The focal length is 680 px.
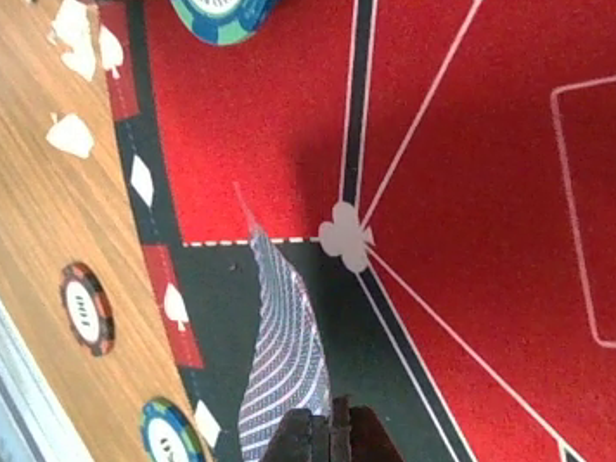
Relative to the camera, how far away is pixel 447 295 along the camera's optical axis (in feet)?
0.459

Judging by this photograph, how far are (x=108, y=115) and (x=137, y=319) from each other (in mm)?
76

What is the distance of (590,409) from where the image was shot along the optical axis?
0.123m

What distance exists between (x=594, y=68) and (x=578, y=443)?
0.069m

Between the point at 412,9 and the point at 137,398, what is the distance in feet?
0.662

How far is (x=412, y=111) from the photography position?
134 millimetres

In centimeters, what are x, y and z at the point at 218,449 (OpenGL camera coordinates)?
(-3.0, -7.3, -22.9)

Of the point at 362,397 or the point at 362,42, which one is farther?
the point at 362,397

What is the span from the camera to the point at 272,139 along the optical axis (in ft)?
0.547

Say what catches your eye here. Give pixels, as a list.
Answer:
- single card (284,364)

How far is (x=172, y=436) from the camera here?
0.828 feet

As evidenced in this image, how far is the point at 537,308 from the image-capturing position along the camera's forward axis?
0.125 meters

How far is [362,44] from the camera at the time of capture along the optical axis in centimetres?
13.9

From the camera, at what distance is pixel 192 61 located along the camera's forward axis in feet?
0.597

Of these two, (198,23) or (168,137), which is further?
(168,137)

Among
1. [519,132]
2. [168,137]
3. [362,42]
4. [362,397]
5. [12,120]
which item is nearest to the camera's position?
[519,132]

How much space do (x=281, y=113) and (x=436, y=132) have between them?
4.5 centimetres

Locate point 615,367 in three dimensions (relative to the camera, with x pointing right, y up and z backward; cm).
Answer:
(5.4, -2.4, -11.7)
